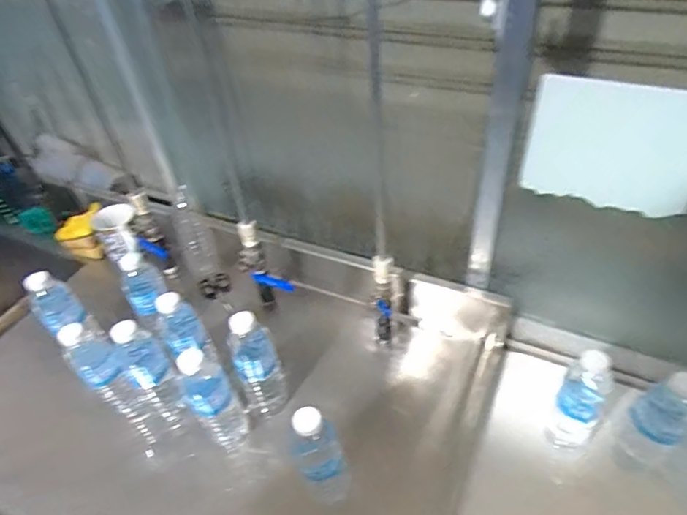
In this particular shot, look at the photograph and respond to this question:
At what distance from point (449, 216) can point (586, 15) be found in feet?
1.168

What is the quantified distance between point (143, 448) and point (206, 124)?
868 mm

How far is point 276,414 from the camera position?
0.786m

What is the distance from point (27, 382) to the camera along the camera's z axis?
887 mm

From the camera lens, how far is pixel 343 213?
3.285 ft

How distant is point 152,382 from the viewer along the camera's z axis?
2.399 ft

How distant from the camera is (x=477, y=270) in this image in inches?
31.94

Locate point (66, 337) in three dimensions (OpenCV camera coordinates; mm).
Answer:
(-388, 112, 689)

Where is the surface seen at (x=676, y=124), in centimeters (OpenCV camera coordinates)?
(37.2, -14.8, 55.0)

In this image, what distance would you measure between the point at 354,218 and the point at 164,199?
1.500 ft

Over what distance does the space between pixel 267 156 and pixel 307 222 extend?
157 millimetres

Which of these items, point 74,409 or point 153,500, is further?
point 74,409

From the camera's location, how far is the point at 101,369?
2.380 ft

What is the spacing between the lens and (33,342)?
90.0 centimetres

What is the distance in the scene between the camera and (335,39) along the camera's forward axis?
87.7 cm

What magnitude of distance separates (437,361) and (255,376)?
0.444 metres

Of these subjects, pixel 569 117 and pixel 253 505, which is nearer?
pixel 569 117

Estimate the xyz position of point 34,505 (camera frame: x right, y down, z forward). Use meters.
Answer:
(-0.453, 0.364, 0.723)

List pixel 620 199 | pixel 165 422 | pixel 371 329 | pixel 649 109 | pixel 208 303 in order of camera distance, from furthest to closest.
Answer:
pixel 208 303, pixel 371 329, pixel 165 422, pixel 620 199, pixel 649 109

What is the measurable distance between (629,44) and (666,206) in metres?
0.291

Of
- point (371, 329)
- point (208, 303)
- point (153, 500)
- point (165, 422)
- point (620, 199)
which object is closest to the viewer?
point (620, 199)

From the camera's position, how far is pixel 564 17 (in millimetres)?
731

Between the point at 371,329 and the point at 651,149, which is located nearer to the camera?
the point at 651,149
